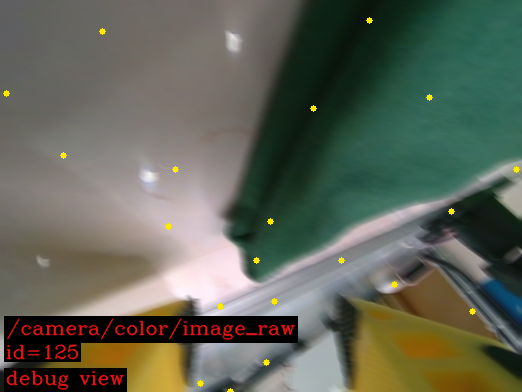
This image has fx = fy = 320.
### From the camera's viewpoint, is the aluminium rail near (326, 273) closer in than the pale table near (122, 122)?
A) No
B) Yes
A

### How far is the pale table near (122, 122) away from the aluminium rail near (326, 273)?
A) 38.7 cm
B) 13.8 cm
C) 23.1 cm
C

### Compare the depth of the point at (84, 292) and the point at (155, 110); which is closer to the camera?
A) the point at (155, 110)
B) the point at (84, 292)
A

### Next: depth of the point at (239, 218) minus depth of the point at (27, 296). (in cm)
2.3 cm

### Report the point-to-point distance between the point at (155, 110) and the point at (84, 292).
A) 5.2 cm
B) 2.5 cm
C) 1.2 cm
A

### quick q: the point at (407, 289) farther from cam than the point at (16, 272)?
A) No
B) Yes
B

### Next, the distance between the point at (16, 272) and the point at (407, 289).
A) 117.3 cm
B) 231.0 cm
A

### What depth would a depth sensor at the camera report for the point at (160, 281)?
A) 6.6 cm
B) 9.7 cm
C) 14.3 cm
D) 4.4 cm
B

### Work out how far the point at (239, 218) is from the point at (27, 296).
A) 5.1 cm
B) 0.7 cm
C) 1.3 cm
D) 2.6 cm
A

